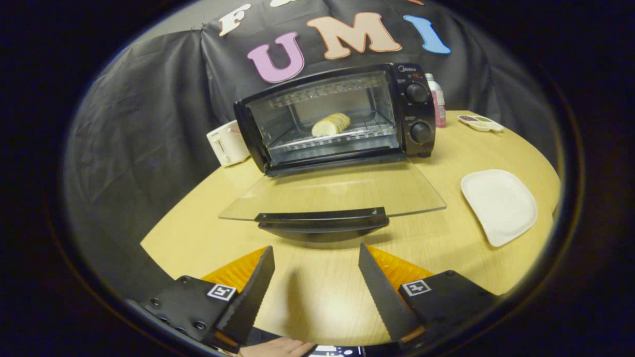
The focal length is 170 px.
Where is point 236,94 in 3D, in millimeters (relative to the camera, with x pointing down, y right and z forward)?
(-553, -463, 778)

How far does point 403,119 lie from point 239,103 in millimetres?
295

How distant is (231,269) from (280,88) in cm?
29.1

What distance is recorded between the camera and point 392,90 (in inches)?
8.87

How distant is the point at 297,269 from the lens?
16.7 cm

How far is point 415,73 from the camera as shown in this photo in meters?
0.188

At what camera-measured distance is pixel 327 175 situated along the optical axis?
324 millimetres

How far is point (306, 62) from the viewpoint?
0.630 m

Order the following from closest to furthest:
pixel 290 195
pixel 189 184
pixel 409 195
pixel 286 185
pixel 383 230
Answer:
pixel 383 230 → pixel 409 195 → pixel 290 195 → pixel 286 185 → pixel 189 184

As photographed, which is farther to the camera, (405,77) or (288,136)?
(288,136)

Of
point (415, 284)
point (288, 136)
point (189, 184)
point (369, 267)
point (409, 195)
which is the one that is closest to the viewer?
point (415, 284)

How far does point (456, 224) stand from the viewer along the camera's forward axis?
15.4 cm

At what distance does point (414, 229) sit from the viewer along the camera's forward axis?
17.4cm

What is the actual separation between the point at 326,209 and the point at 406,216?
0.378 ft

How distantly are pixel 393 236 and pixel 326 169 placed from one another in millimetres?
205

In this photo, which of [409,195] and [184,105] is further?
[184,105]

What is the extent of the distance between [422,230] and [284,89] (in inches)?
12.35

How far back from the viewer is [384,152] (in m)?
0.294

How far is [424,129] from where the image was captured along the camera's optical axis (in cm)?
24.0

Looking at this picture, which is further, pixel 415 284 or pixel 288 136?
pixel 288 136

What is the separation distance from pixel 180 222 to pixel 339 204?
38.9cm

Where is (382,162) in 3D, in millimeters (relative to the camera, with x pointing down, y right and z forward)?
(-35, 124, 309)

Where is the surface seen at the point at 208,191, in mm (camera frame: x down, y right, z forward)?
(43, -316, 420)
